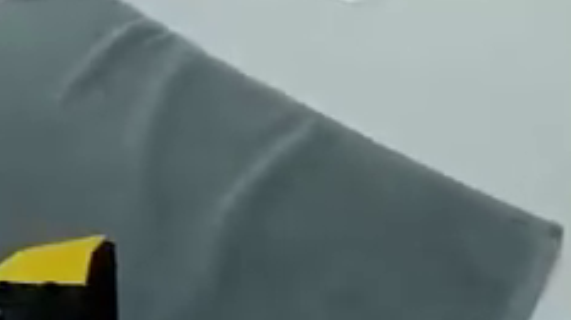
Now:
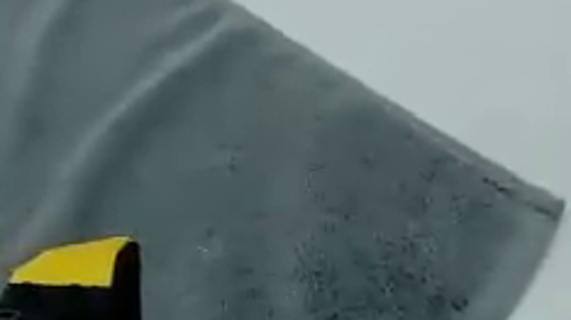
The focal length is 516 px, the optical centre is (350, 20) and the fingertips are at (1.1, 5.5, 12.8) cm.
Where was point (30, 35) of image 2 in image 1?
[132, 135]
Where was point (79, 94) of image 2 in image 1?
[182, 183]
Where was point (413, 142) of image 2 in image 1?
[447, 195]
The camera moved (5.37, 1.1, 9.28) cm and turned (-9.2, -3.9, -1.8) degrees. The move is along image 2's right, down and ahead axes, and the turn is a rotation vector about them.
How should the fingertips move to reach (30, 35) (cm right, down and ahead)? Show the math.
In image 1: (132, 135)
Lens distortion: too large to triangulate
Estimated depth ≈ 26.8 cm
Right of the camera ≈ -19.3 cm
Down from the camera ≈ 0.9 cm
From the fingertips = (right, down, depth) - fingertips = (-19.3, 0.9, 26.8) - (1.1, 5.5, 12.8) = (-20.4, -4.6, 14.0) cm
Would closing now pinch that exact spot? no
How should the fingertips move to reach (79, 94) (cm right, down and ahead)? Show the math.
In image 1: (182, 183)
Lens distortion: too large to triangulate
Estimated depth ≈ 23.4 cm
Right of the camera ≈ -13.8 cm
Down from the camera ≈ 3.8 cm
From the fingertips = (right, down, depth) - fingertips = (-13.8, 3.8, 23.4) - (1.1, 5.5, 12.8) = (-14.9, -1.7, 10.6) cm
Would closing now pinch that exact spot? no
